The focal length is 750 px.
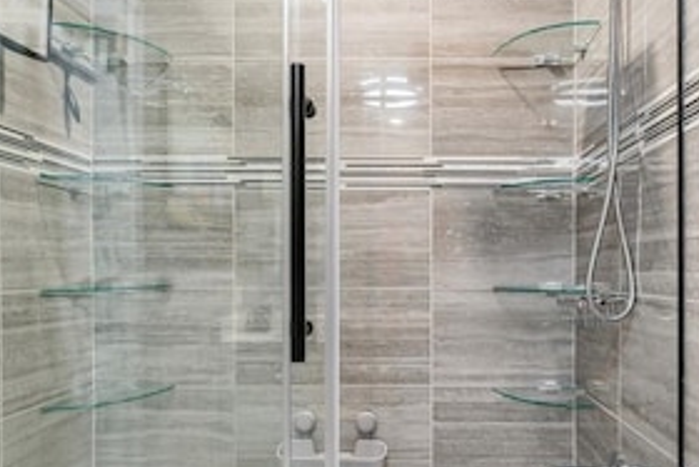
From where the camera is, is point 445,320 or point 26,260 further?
point 445,320

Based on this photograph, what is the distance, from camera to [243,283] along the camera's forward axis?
144 centimetres

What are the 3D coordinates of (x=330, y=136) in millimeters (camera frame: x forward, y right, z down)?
(1491, -35, -189)

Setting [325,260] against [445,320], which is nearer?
[325,260]

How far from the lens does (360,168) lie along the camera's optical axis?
234 cm

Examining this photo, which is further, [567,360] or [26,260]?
[567,360]

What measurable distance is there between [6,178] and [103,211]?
0.72 ft

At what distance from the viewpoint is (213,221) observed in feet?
4.77

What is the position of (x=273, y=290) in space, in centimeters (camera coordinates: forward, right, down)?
(142, -14, 11)

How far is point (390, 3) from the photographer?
7.81 ft

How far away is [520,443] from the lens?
89.3 inches

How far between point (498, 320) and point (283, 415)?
3.57 feet

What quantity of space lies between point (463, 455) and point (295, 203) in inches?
49.1

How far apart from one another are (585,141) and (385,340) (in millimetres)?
848

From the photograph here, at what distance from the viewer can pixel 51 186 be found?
153cm

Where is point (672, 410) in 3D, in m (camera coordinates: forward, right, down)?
(1.43, 0.63, 0.35)

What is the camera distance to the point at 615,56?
6.13 feet

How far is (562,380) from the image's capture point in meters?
2.28

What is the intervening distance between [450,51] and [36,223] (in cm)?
137

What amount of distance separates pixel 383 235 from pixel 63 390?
1115 millimetres

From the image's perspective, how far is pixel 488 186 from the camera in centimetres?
233
